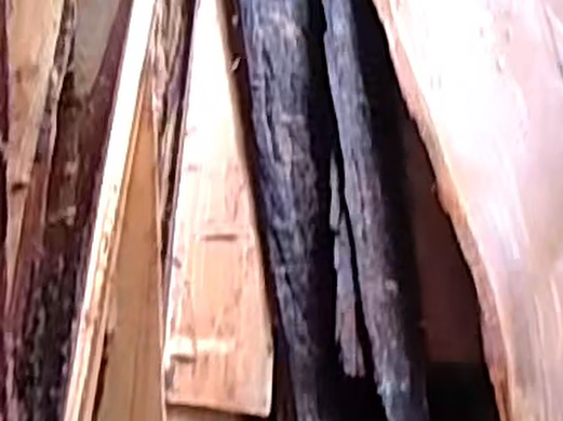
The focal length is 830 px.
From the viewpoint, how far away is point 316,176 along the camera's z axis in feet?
1.576

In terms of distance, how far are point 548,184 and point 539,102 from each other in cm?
4.9

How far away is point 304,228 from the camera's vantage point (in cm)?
47.2

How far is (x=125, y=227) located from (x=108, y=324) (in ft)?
0.166

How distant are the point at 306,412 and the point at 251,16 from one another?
225 mm

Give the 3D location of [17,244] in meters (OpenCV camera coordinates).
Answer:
(-0.134, 0.017, 0.428)

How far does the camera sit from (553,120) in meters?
0.469

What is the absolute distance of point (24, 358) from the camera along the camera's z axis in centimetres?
41.9

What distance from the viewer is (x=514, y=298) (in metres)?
0.447

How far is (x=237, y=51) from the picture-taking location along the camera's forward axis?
480 mm

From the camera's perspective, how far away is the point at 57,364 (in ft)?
1.370

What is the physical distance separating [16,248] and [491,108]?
0.271 meters

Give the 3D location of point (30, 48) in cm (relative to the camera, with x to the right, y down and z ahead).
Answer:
(-13.8, -9.0, 45.1)

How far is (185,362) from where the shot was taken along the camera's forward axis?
430mm

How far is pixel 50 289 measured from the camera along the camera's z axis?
426mm

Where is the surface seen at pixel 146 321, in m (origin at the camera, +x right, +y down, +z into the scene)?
(-0.068, 0.055, 0.426)

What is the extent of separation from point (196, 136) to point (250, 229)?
6.0 centimetres

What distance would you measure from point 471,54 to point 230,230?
0.571 ft
